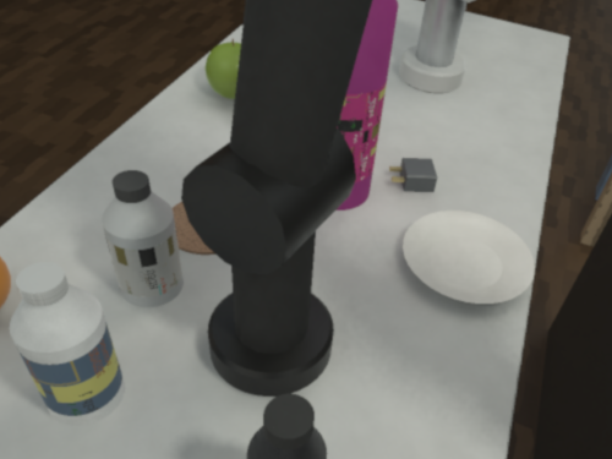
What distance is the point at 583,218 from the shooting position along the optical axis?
205.6cm

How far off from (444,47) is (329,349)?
58.1cm

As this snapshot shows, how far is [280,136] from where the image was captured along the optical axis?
362 millimetres

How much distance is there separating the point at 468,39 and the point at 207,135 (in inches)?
22.35

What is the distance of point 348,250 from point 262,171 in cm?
30.1

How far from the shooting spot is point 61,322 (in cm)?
43.1

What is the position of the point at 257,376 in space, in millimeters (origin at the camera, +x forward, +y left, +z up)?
(501, 41, -125)

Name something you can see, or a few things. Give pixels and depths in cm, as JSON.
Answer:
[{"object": "bottle", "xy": [66, 347], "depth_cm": 43.3}, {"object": "plate", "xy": [468, 257], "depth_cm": 66.3}, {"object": "plug", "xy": [416, 175], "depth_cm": 73.9}]

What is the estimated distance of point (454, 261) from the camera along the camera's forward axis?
25.90 inches

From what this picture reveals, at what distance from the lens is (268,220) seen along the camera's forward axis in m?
0.384

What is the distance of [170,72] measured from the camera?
8.650ft

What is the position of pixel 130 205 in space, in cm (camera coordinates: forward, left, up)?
(53.0, 15.0, 2.0)

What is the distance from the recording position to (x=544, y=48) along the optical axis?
1.107 metres

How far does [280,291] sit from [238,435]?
133 millimetres

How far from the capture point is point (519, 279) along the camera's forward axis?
2.059 feet
